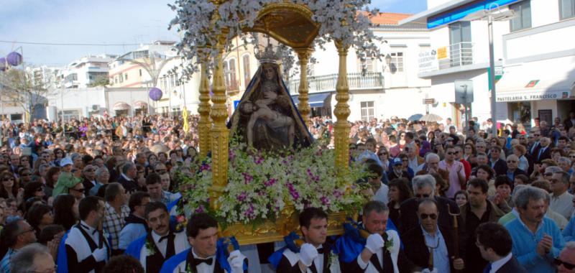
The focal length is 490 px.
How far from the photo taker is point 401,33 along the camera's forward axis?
3055cm

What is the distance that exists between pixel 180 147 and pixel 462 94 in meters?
7.57

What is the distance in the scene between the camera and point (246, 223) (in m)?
4.58

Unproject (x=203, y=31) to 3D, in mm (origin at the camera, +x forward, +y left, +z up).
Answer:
(4934, 858, 1069)

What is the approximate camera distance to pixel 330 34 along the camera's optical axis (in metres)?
5.23

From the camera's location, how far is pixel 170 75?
5.76 m

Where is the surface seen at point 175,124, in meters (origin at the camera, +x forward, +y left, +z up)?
(27.41, 6.35, 0.67)

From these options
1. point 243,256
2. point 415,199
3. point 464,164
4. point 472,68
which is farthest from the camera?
point 472,68

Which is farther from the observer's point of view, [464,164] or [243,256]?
[464,164]

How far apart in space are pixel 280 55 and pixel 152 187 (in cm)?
246

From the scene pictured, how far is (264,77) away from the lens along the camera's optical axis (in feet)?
20.3

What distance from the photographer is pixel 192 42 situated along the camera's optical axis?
518 centimetres

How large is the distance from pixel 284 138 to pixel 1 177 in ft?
16.6

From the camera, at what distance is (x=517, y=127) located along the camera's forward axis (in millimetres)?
15242

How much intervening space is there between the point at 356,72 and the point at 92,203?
27.0 metres

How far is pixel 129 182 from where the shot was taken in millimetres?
8141

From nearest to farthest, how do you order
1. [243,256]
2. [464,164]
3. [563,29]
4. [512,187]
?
1. [243,256]
2. [512,187]
3. [464,164]
4. [563,29]

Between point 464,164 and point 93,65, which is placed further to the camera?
point 93,65

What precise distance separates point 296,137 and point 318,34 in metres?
1.35

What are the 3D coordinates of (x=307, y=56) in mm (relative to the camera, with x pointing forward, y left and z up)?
(6527, -275, 1077)

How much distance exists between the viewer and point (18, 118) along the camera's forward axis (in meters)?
45.7

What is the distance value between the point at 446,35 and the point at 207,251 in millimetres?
22086

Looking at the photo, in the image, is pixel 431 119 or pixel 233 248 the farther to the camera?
pixel 431 119
